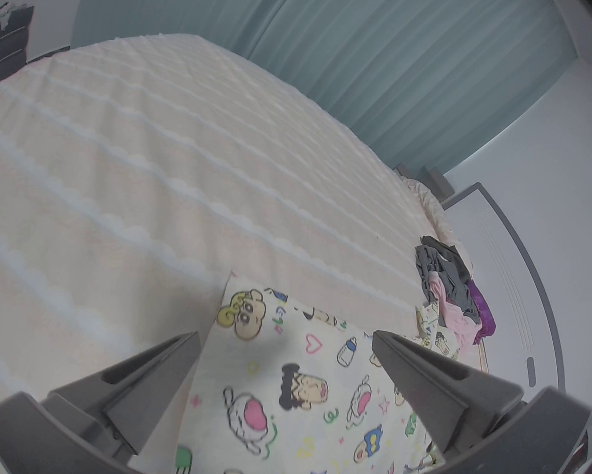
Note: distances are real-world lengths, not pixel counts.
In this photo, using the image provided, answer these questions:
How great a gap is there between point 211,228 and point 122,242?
0.086 m

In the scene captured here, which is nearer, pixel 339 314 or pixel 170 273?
pixel 170 273

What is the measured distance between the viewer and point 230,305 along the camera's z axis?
0.503ft

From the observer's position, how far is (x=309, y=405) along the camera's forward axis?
145mm

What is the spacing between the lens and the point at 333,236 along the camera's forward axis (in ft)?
1.015

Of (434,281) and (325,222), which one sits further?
(434,281)

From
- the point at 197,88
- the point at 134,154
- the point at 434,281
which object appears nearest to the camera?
the point at 134,154

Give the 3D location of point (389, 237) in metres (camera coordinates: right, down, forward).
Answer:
(0.244, -0.001, 0.470)

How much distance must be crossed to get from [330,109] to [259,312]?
4.367ft

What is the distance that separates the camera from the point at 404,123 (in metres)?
1.128

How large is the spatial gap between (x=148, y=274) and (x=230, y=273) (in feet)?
0.240

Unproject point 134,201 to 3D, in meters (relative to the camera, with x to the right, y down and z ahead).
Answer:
(-0.153, -0.035, 0.145)

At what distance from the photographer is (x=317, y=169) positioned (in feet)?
1.343

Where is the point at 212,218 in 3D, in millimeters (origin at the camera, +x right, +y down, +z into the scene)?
(-89, -20, 191)

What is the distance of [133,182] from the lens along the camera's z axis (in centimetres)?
15.2

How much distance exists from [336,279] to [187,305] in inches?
7.55

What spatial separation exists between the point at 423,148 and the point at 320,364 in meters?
1.682

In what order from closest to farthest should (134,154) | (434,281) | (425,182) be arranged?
(134,154), (434,281), (425,182)

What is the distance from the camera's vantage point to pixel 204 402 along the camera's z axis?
0.100 m

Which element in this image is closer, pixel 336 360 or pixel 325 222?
pixel 336 360

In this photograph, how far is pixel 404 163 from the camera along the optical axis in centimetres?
138.4

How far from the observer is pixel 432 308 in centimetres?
37.9

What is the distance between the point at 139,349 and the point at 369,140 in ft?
5.060
